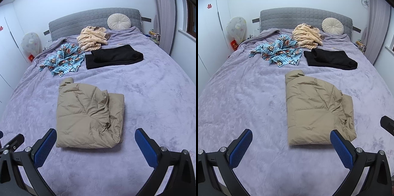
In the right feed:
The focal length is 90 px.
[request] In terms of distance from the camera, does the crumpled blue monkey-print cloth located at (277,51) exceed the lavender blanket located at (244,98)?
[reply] yes
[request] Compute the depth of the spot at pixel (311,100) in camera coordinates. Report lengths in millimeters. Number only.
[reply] 368
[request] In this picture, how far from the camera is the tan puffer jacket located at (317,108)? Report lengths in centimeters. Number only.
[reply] 35.2
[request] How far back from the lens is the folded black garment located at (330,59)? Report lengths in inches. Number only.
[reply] 28.8
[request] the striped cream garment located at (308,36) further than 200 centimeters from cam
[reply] no
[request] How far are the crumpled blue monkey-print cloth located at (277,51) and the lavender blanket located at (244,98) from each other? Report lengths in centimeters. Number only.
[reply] 48.1
